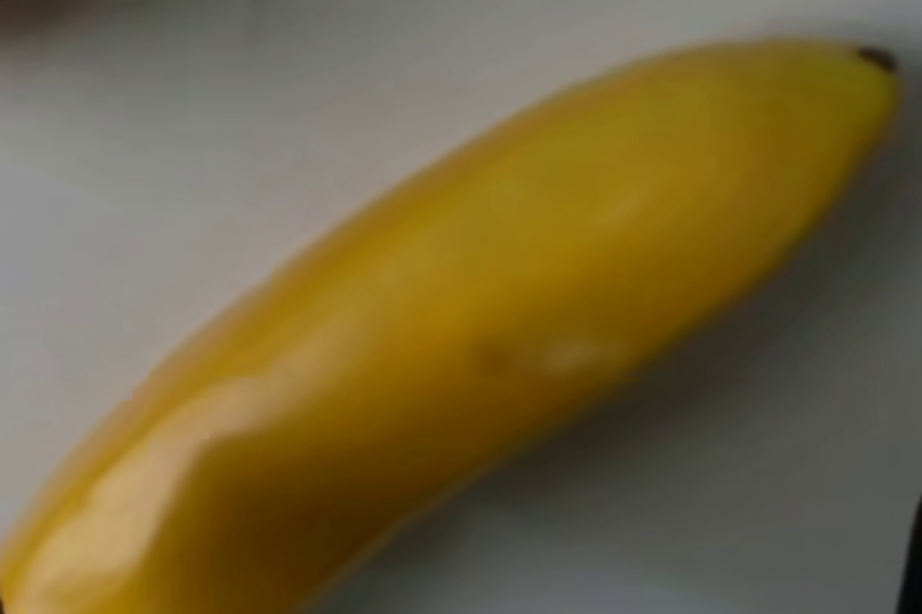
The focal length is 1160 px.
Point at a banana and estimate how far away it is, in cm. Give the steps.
Location: (503, 289)
Edge pixels: (342, 228), (508, 452)
Size in the image = sqrt((508 - 342)^2 + (452 - 228)^2) = 279 px
Actual size ≈ 3.4 cm
Depth = focal length * actual size / size in the image = 1160 * 3.4 / 279 = 14.1 cm
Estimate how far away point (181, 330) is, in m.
0.178
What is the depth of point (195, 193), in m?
0.173
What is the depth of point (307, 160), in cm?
17.0
